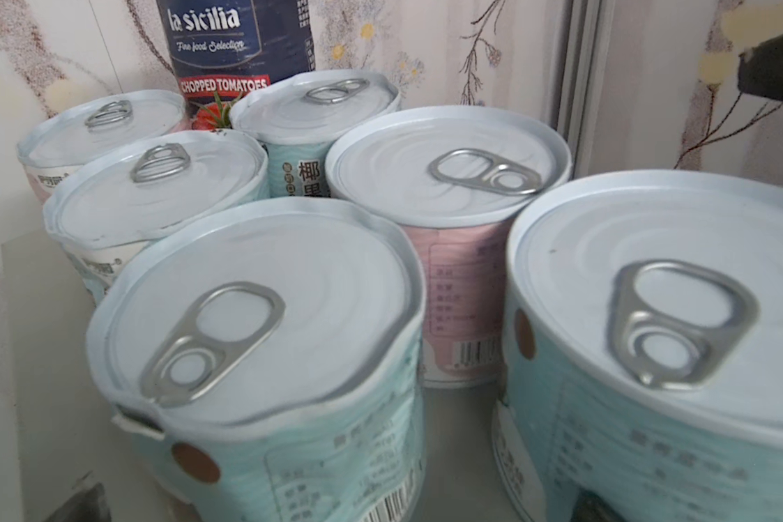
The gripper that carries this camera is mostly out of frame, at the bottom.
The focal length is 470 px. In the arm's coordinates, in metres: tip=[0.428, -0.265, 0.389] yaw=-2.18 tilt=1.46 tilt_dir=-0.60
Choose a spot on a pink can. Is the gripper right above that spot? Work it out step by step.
Pink can: at (443, 169)
Going straight down, the gripper lands at: (331, 511)
Gap right in the picture ≈ 0.039 m
Gap up in the picture ≈ 0.079 m
Picture right, in the arm's axes = (cos(yaw), sin(yaw)) = (cos(-2.18), sin(-2.18)) = (-0.572, -0.820)
Picture up, in the arm's axes = (-sin(yaw), cos(yaw)) = (0.820, -0.572)
Move = gap right × picture right + gap up × picture up = 0.039 × (-0.572, -0.820) + 0.079 × (0.820, -0.572) = (0.042, -0.077) m
Goal = tip + move = (0.428, -0.265) + (0.042, -0.077) = (0.470, -0.342) m
Length of the move = √(0.042² + (-0.077)²) = 0.088 m
Lined up (within 0.02 m)? 0.088 ≥ 0.02, so no
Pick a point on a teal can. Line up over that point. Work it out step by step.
Teal can: at (303, 111)
Going straight down, the gripper lands at: (331, 511)
Gap right in the picture ≈ -0.007 m
Gap up in the picture ≈ 0.141 m
Picture right, in the arm's axes = (cos(yaw), sin(yaw)) = (cos(-2.18), sin(-2.18)) = (-0.572, -0.820)
Picture up, in the arm's axes = (-sin(yaw), cos(yaw)) = (0.820, -0.572)
Move = gap right × picture right + gap up × picture up = -0.007 × (-0.572, -0.820) + 0.141 × (0.820, -0.572) = (0.120, -0.075) m
Goal = tip + move = (0.428, -0.265) + (0.120, -0.075) = (0.548, -0.340) m
Length of the move = √(0.120² + (-0.075)²) = 0.142 m
Lined up already (within 0.02 m)? 0.142 ≥ 0.02, so no
